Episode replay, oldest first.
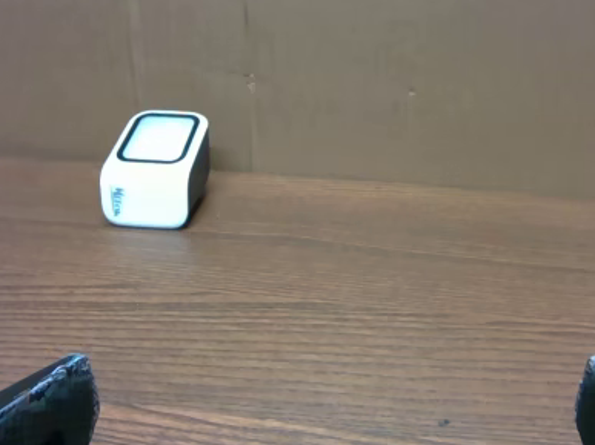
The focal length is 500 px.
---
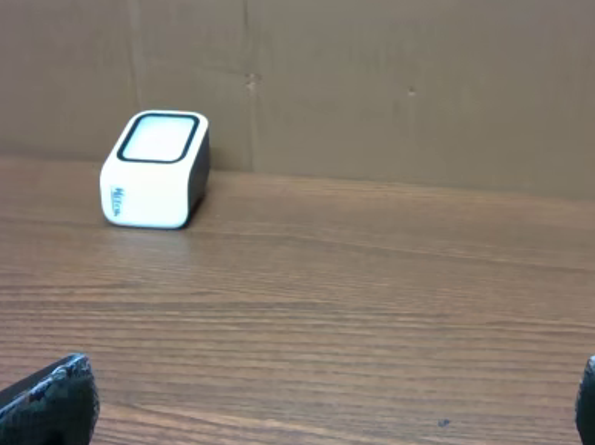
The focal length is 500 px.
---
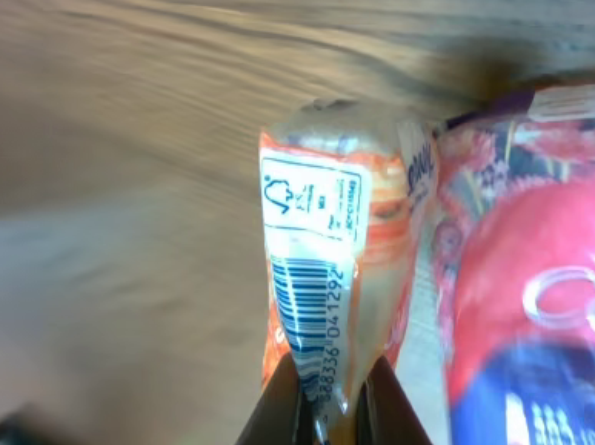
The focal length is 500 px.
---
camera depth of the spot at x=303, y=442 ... 0.074 metres.
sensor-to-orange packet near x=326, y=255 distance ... 0.079 metres.
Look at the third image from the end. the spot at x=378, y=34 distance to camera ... 0.549 metres.
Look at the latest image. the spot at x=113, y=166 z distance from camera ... 0.287 metres.
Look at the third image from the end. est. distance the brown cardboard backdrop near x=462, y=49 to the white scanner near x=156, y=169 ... 0.355 metres.
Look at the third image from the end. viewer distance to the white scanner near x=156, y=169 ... 0.501 metres.
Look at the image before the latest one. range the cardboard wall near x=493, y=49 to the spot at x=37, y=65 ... 0.559 metres.
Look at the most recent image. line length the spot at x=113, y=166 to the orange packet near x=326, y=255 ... 0.237 metres.
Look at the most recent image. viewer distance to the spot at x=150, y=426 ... 0.361 metres.
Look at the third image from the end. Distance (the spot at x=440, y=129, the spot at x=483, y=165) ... 0.070 metres.
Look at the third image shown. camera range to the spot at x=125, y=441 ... 0.386 metres.
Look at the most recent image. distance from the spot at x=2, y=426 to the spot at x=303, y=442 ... 0.521 metres.
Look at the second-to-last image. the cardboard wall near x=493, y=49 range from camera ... 0.534 metres.
